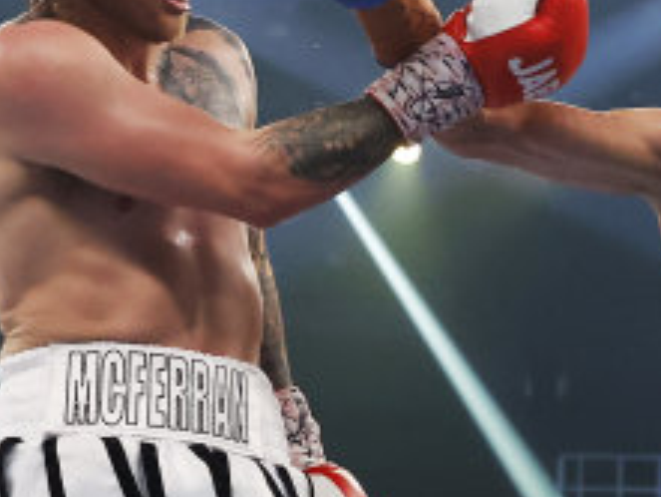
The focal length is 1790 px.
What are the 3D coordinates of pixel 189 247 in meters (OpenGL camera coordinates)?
(-0.15, 0.00, -1.98)

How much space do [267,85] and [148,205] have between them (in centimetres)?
933

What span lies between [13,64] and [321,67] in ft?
30.0

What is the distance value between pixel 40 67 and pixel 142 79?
0.21 m

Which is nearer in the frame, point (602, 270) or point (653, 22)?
point (653, 22)

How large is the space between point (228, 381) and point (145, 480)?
16 cm

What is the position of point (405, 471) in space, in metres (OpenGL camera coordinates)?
(0.54, -1.61, -12.96)

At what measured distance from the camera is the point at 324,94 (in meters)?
11.1

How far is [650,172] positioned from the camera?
2.41 m

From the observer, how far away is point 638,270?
1237 centimetres

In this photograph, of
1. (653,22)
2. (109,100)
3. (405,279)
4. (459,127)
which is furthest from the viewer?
(405,279)

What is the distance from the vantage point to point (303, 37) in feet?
35.4

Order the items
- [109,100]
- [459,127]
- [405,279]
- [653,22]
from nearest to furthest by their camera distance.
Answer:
1. [109,100]
2. [459,127]
3. [653,22]
4. [405,279]

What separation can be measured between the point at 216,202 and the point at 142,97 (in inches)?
5.3

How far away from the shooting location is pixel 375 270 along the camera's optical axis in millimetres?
12222

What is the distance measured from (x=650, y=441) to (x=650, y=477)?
0.87 ft

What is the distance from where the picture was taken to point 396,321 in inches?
491

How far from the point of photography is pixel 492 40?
6.78 ft

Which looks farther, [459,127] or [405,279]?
[405,279]

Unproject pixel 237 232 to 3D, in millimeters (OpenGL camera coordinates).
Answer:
(-105, 19, -2070)

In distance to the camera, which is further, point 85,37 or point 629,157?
point 629,157

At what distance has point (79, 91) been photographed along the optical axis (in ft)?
6.20

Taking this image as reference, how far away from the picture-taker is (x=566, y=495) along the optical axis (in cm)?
1238
